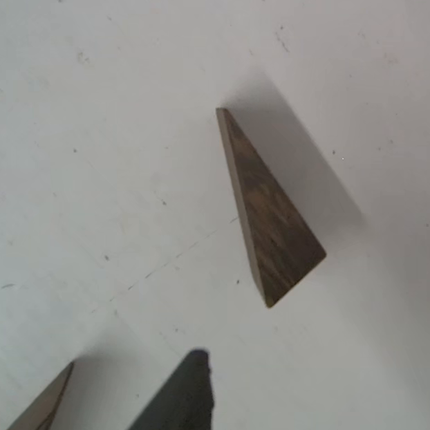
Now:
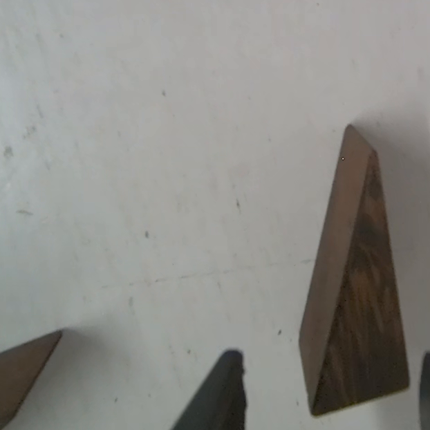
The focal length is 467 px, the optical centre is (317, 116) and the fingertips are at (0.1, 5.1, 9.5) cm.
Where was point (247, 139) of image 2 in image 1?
[149, 154]
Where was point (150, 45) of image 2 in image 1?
[50, 121]
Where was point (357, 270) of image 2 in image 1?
[250, 191]
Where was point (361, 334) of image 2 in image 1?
[274, 233]
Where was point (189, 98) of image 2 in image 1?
[95, 145]
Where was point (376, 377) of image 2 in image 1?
[298, 257]
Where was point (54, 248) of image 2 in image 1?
[41, 302]
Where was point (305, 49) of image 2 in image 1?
[162, 73]
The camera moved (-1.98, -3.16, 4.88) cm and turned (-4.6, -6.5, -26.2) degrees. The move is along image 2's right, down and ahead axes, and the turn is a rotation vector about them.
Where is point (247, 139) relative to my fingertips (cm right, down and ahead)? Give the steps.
Match in image 1: (149, 154)
Lens distortion: small
With the camera's turn undone = (149, 154) rotated by (4.6, 6.5, 26.2) degrees = (213, 53)
Shift in y = 53 - 139 = -86 px
Pixels from centre = 53 - 116 = -63 px
Depth = (focal length * move down - pixels from centre * move ahead) / shift = (467 * (-3.16) - (-63) * 4.88) / (-86) = (-1475.72 - (-307.44)) / (-86) = -1168.28 / (-86) = 13.6 cm
Right of the camera = (x - centre x) * depth / focal length = (247 - 317) * 13.6 / 467 = -2.0 cm
Down from the camera = (y - centre y) * depth / focal length = (139 - 116) * 13.6 / 467 = 0.7 cm
Offset = (right, down, depth) - fingertips = (-2.0, 0.7, 13.6) - (0.1, 5.1, 9.5) = (-2.1, -4.4, 4.1) cm
Would the fingertips close on that exact spot? no
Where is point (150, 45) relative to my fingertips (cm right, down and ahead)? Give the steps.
Match in image 1: (50, 121)
Lens distortion: small, but non-square pixels can throw off triangulation
Estimated depth ≈ 12.4 cm
Right of the camera = (x - centre x) * depth / focal length = (150 - 317) * 12.4 / 467 = -4.4 cm
Down from the camera = (y - centre y) * depth / focal length = (45 - 116) * 12.4 / 467 = -1.9 cm
Offset = (right, down, depth) - fingertips = (-4.4, -1.9, 12.4) - (0.1, 5.1, 9.5) = (-4.5, -7.0, 2.9) cm
Would the fingertips close on that exact spot? no
